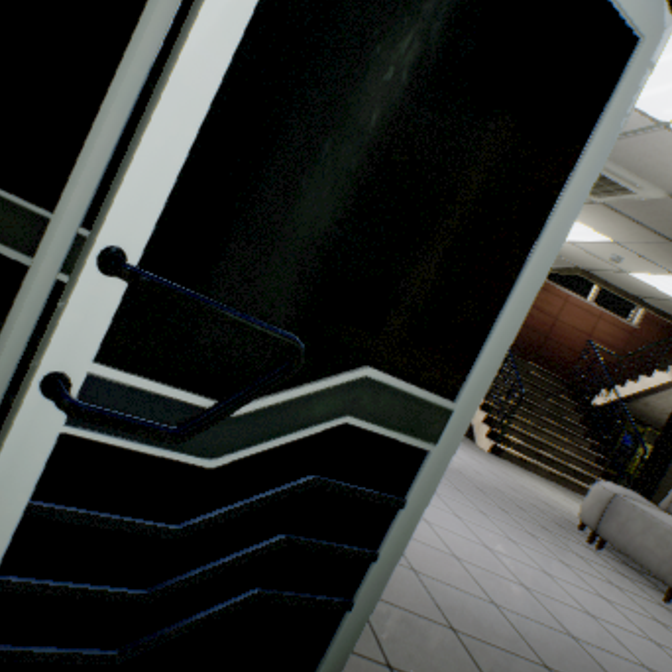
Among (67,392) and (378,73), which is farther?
(378,73)

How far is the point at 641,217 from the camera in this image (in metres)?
7.08

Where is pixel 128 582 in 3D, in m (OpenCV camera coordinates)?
(-0.40, 0.47, 1.17)

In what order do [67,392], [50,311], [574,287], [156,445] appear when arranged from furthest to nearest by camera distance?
[574,287] > [50,311] > [156,445] > [67,392]

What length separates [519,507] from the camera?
22.7 ft

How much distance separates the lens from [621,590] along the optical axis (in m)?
5.44

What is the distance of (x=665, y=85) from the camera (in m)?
4.42

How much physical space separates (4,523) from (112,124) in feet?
2.67

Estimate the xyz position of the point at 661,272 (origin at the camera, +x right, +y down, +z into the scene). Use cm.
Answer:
(412, -85, 881)

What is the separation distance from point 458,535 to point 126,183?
411 centimetres

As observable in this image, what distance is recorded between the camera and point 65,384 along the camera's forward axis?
0.95m

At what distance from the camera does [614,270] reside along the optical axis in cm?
977

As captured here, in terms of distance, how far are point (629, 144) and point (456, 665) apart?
4516 mm

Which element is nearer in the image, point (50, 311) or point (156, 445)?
point (156, 445)

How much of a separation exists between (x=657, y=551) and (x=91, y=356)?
6272 mm

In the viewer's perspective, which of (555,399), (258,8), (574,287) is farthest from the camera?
(574,287)

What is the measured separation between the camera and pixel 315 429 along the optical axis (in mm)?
1303

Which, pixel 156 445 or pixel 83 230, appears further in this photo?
pixel 83 230

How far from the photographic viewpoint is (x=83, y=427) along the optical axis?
1.00 m

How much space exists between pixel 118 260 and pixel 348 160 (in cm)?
48

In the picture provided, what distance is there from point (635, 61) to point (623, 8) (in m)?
0.13

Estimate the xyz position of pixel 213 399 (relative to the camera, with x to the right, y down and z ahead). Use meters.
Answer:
(-0.24, 0.12, 1.15)

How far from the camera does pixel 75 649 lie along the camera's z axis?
114 centimetres
